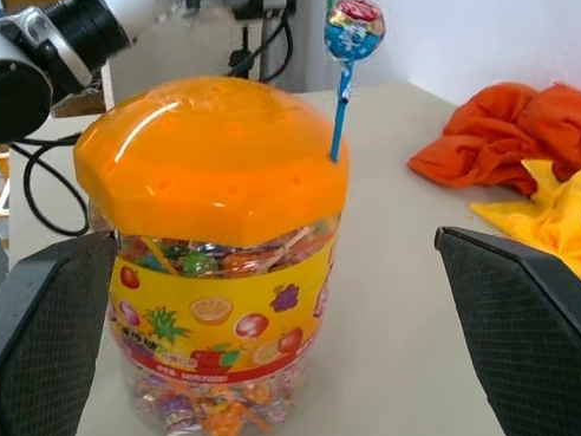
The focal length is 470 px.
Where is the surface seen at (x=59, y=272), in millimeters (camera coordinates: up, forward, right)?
(-9, 70, -36)

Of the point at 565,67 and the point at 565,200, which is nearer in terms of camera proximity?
the point at 565,200

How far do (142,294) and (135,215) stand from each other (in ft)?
0.153

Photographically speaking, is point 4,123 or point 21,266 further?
point 4,123

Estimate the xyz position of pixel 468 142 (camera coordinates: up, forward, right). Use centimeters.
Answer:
(10.1, 63.4, 23.6)

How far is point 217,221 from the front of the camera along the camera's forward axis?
7.62 inches

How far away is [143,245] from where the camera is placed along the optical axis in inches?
8.13

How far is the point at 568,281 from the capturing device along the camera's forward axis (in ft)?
0.243

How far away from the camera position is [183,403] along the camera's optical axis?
0.882ft

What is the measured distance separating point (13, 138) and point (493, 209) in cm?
51.0

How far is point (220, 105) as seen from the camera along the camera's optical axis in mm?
231

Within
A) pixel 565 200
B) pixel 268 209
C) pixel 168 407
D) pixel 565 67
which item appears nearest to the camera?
pixel 268 209

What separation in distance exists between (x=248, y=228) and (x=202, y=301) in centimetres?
4.9

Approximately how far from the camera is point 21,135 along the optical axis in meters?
0.308

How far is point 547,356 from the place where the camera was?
70 millimetres

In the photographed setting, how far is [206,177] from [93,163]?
0.056 meters

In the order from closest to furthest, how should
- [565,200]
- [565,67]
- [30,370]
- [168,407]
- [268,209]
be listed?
[30,370] < [268,209] < [168,407] < [565,200] < [565,67]

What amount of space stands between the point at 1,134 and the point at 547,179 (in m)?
0.607

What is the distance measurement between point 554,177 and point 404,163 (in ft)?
0.621

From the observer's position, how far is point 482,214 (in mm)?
565

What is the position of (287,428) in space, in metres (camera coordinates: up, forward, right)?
(-0.145, 0.321, -0.003)

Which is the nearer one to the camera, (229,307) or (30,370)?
(30,370)

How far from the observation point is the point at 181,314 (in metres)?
0.223
